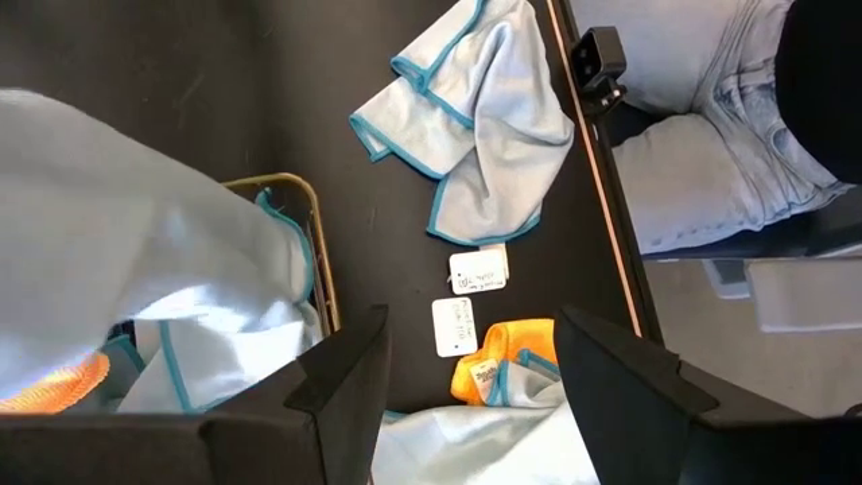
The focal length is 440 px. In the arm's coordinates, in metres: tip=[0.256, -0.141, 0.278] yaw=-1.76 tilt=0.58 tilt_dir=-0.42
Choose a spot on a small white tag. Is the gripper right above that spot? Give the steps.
Small white tag: pixel (453, 309)
Spot straight below the gripper: (402, 335)
Gap right in the picture ≈ 0.045 m
Gap up in the picture ≈ 0.023 m
Picture right, in the arm's axes = (cos(yaw), sin(yaw)) = (cos(-1.76), sin(-1.76)) = (-0.188, -0.982)
Picture up, in the arm's axes = (-sin(yaw), cos(yaw)) = (0.982, -0.188)
Move = gap right · picture right + gap up · picture up = 0.045 · (-0.188, -0.982) + 0.023 · (0.982, -0.188) = (0.014, -0.049) m
Goal = tip + move = (0.256, -0.141) + (0.014, -0.049) = (0.270, -0.190) m
Distance to move = √(0.014² + (-0.049)²) = 0.051 m
Lined up (within 0.02 m)? 0.051 ≥ 0.02, so no
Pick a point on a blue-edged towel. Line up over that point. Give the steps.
Blue-edged towel: pixel (465, 116)
Spot straight below the gripper: (402, 335)
Gap right in the picture ≈ 0.055 m
Gap up in the picture ≈ 0.197 m
Picture right, in the arm's axes = (cos(yaw), sin(yaw)) = (cos(-1.76), sin(-1.76)) = (-0.188, -0.982)
Picture up, in the arm's axes = (-sin(yaw), cos(yaw)) = (0.982, -0.188)
Move = gap right · picture right + gap up · picture up = 0.055 · (-0.188, -0.982) + 0.197 · (0.982, -0.188) = (0.183, -0.091) m
Goal = tip + move = (0.256, -0.141) + (0.183, -0.091) = (0.439, -0.232) m
Distance to move = √(0.183² + (-0.091)²) = 0.204 m
Already lined up (within 0.02 m)? 0.204 ≥ 0.02, so no
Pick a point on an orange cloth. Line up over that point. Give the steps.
Orange cloth: pixel (521, 334)
Spot straight below the gripper: (402, 335)
Gap right in the picture ≈ 0.100 m
Gap up in the picture ≈ 0.000 m
Picture right, in the arm's axes = (cos(yaw), sin(yaw)) = (cos(-1.76), sin(-1.76)) = (-0.188, -0.982)
Picture up, in the arm's axes = (-sin(yaw), cos(yaw)) = (0.982, -0.188)
Move = gap right · picture right + gap up · picture up = 0.100 · (-0.188, -0.982) + 0.000 · (0.982, -0.188) = (-0.019, -0.098) m
Goal = tip + move = (0.256, -0.141) + (-0.019, -0.098) = (0.237, -0.239) m
Distance to move = √((-0.019)² + (-0.098)²) = 0.100 m
Already lined up (within 0.02 m)? 0.100 ≥ 0.02, so no
